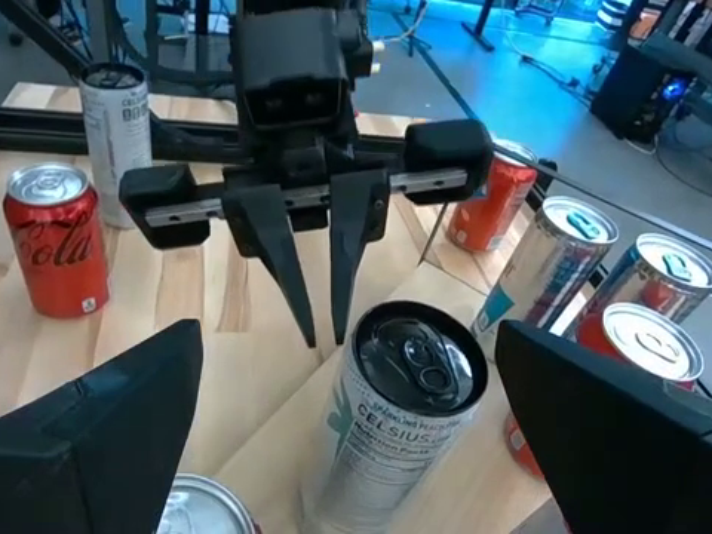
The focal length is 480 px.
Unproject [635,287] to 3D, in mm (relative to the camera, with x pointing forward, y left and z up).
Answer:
(328, -181, -13)

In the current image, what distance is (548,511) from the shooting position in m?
0.196

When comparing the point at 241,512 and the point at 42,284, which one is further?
the point at 42,284

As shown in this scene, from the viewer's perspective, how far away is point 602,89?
3.319 metres

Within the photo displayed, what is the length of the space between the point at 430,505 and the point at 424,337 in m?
0.164

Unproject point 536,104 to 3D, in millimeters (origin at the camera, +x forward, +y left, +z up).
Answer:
(3384, -1224, 1113)

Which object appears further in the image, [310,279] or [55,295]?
[310,279]

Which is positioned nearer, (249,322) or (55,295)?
(55,295)

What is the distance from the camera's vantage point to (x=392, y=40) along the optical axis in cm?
365.6

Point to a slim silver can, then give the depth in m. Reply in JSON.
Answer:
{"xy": [416, 392], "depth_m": 0.180}

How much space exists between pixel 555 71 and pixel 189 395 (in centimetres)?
435.1

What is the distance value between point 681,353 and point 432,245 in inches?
12.87

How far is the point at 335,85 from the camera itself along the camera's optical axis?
0.668ft

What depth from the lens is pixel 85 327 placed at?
15.39 inches

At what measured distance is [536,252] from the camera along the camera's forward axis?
34.5 cm

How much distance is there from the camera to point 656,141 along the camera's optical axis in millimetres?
3166

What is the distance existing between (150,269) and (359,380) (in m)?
0.344

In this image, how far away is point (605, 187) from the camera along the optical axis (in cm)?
264.2
